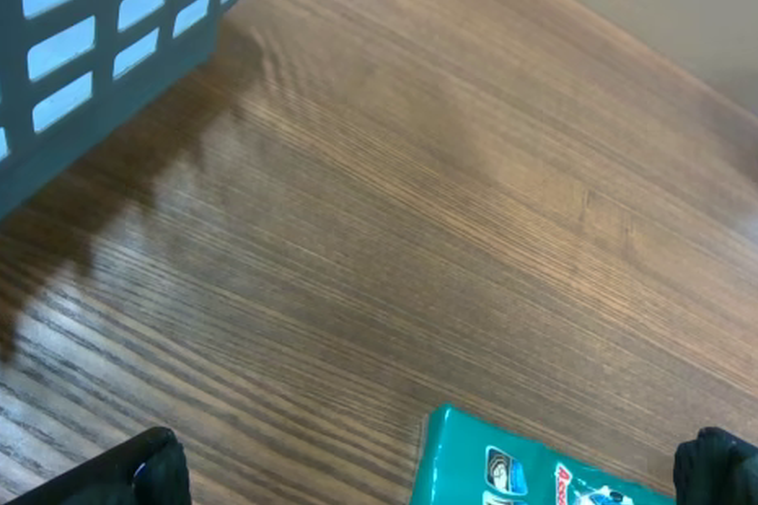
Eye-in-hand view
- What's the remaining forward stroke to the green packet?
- approx. 6.6 cm
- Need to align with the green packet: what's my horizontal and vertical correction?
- right by 2.8 cm / down by 9.1 cm
